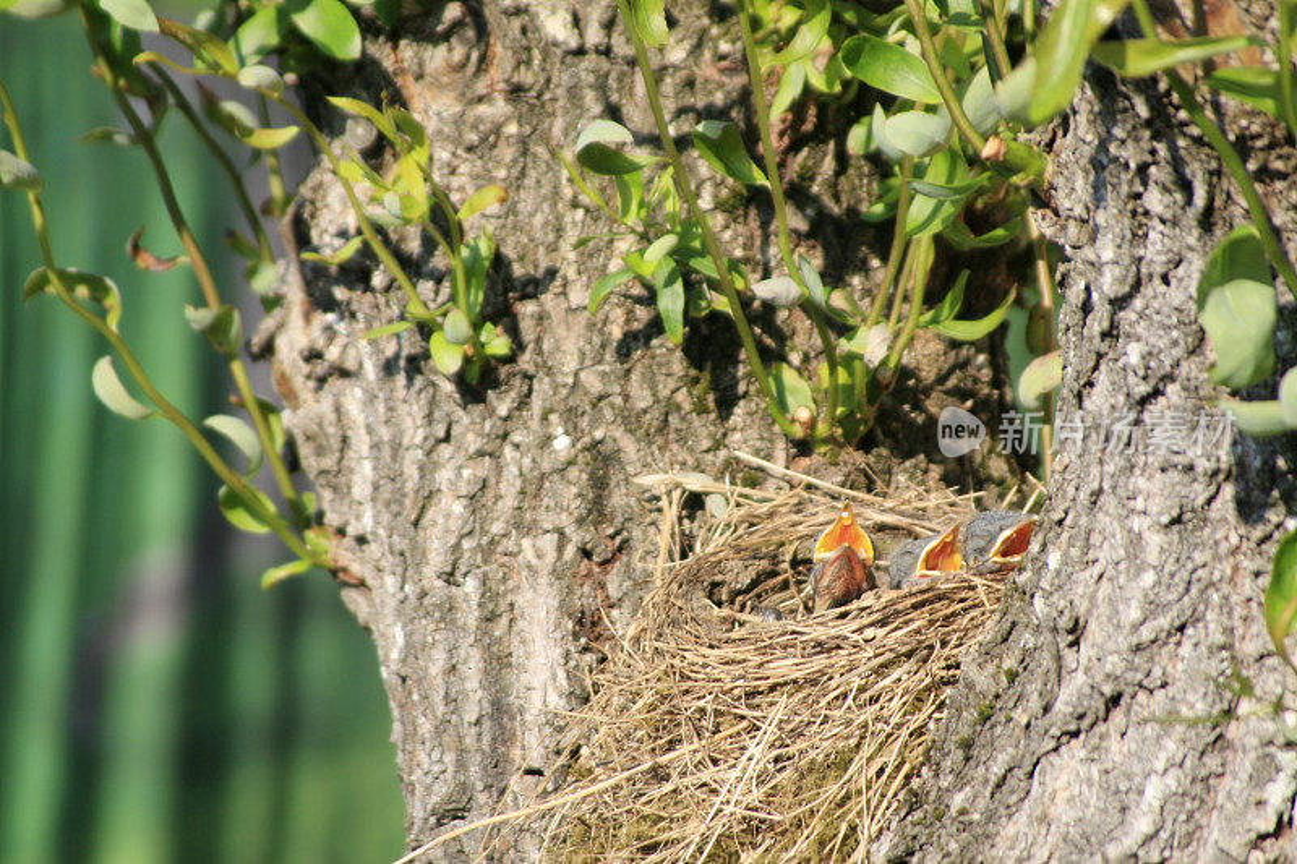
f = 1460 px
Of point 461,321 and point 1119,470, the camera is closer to point 1119,470.
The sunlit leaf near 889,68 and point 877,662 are 10.5 inches apart.
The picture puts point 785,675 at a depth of 27.2 inches.
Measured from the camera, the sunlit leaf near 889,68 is 24.7 inches away.
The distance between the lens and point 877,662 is 26.5 inches.
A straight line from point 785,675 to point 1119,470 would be 7.7 inches long.
